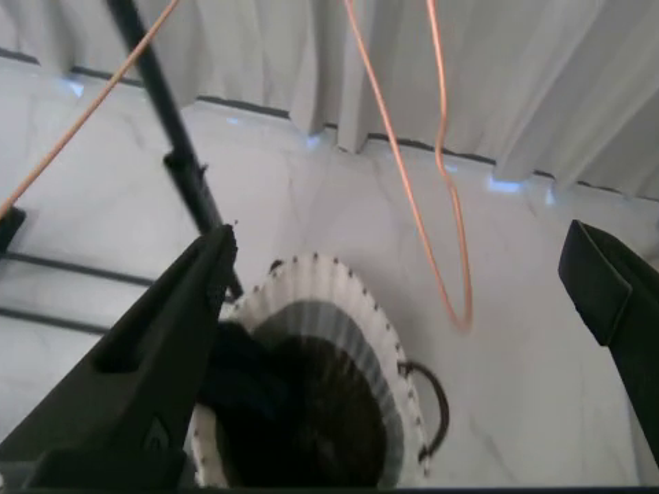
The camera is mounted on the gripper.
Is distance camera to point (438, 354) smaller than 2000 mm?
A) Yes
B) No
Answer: A) Yes
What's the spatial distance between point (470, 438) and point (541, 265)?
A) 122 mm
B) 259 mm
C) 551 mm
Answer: C) 551 mm
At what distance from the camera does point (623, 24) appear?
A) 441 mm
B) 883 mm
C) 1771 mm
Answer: B) 883 mm
